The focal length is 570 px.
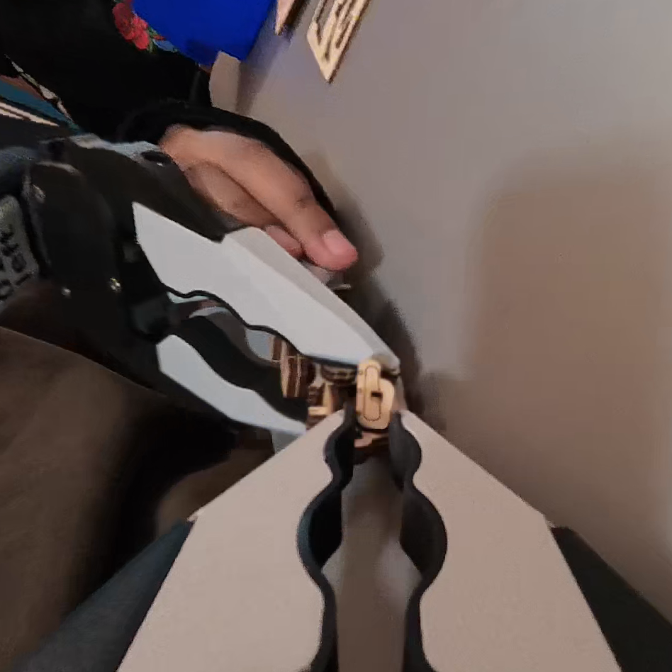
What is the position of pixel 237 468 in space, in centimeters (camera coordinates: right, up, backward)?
(-5.2, -7.2, -29.5)

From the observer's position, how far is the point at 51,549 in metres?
0.229

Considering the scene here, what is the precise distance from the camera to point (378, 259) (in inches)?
9.86

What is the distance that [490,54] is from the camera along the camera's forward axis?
0.223m

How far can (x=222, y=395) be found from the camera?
224 mm

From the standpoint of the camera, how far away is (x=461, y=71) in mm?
238

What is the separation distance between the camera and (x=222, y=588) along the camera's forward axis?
0.254 ft

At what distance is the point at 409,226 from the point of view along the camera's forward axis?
0.237 metres

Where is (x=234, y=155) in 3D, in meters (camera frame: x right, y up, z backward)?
(-0.036, 0.062, -0.235)

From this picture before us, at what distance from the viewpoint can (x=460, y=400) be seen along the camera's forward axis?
0.565 ft

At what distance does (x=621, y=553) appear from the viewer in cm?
10.8

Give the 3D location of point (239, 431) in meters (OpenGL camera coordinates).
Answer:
(-0.057, -0.060, -0.337)
